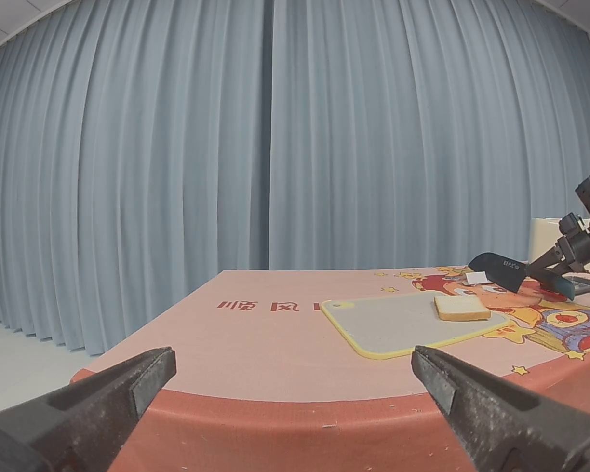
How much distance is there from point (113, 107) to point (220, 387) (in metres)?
1.699

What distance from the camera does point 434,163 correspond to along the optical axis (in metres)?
1.191

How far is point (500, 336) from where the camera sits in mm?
259

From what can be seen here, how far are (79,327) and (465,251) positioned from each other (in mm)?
2430

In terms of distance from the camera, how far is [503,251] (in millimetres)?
1223

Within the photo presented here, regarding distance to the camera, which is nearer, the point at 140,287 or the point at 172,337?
the point at 172,337

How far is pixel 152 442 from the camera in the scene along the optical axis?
15.2 centimetres

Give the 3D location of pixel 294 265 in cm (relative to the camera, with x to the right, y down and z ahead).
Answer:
(0.0, 14.7, 122.4)

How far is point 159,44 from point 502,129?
2140 millimetres

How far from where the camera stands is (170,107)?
1197 millimetres

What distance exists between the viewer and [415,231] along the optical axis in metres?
1.211

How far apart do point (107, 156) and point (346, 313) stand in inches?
61.57

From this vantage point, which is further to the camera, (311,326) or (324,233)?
(324,233)

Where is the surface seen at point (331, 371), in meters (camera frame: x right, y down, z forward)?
(0.037, 0.134, 0.230)

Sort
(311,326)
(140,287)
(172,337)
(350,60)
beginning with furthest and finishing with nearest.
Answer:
(140,287), (350,60), (311,326), (172,337)

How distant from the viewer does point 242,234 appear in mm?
1197

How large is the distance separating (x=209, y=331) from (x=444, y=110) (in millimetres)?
1515

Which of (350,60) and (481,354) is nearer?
(481,354)

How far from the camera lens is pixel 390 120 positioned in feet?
3.839

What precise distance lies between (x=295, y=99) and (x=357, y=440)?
1.349 metres

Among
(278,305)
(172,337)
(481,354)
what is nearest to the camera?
(481,354)

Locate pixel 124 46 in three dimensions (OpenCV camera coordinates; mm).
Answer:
(-1114, -1250, 1163)

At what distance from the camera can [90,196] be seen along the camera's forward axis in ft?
4.026
